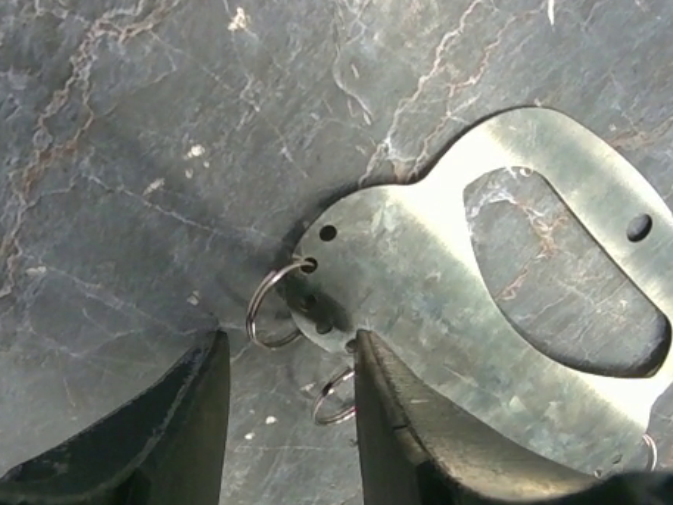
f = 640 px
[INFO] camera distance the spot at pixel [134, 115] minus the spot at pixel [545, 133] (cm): -3.2
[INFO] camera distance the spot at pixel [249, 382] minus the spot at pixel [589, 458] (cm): -5.5
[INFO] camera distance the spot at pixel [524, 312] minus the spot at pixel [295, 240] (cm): 3.5
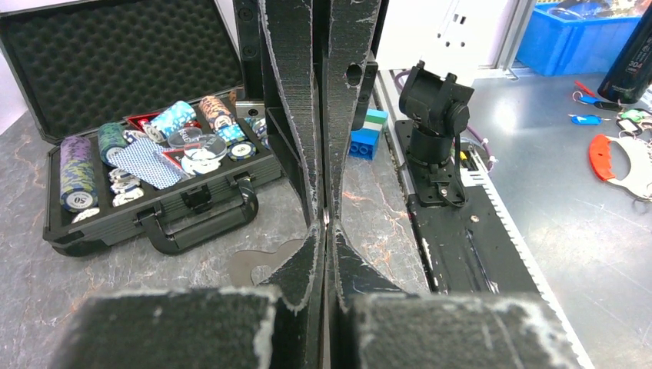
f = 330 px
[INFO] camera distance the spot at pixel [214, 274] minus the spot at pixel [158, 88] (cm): -17.4
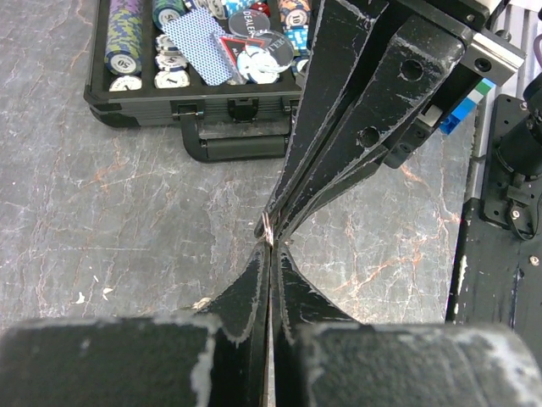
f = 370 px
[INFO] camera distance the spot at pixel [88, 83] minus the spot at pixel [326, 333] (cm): 35.5
